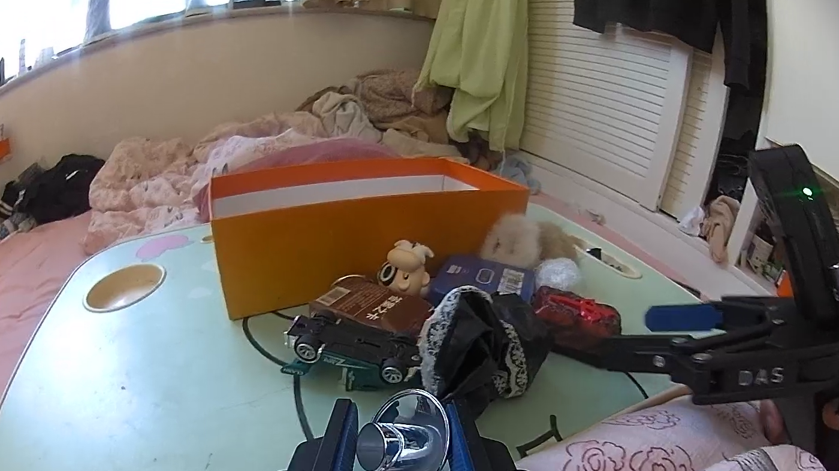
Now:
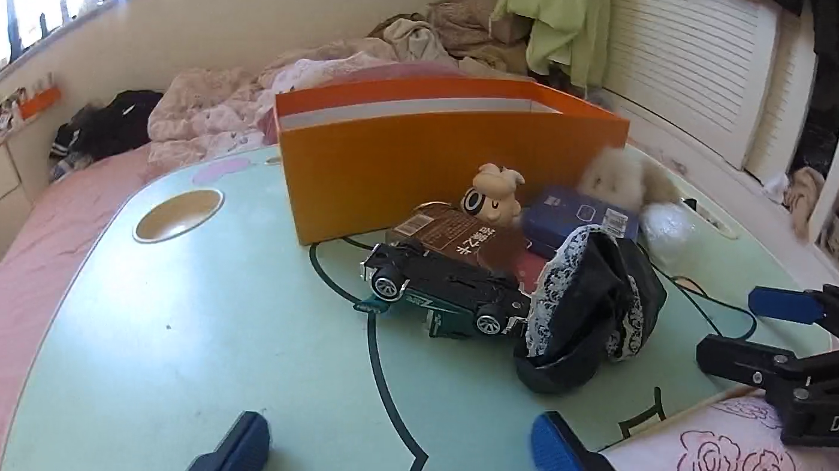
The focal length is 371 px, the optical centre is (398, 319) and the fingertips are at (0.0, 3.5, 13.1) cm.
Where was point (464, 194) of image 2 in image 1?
[379, 267]
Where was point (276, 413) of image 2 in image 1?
[222, 457]
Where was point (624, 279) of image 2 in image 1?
[497, 327]
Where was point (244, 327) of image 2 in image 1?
[188, 388]
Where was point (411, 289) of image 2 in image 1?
[327, 351]
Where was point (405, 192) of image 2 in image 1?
[325, 269]
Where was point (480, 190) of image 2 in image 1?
[393, 264]
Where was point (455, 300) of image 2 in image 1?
[364, 357]
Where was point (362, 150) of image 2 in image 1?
[284, 235]
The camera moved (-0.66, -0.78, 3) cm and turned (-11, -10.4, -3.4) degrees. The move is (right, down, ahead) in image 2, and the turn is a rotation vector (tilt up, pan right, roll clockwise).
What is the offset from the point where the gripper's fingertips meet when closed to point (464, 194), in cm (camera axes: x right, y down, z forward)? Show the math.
Same point in image 1: (379, 267)
Lens distortion: too large to triangulate
Depth ~ 20.3 cm
Right of the camera ~ 3.8 cm
Down from the camera ~ -7.3 cm
From the fingertips = (right, down, depth) - fingertips = (3.8, -7.3, 20.3) - (0.0, 3.5, 13.1) = (3.8, -10.8, 7.2) cm
Would the fingertips close on that exact spot? no
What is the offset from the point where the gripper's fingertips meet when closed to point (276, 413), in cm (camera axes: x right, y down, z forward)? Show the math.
Same point in image 1: (222, 457)
Lens distortion: too large to triangulate
Depth ~ 12.8 cm
Right of the camera ~ -4.5 cm
Down from the camera ~ 3.5 cm
From the fingertips = (right, down, depth) - fingertips = (-4.5, 3.5, 12.8) - (0.0, 3.5, 13.1) = (-4.5, 0.0, -0.3) cm
Would the fingertips close on that exact spot? maybe
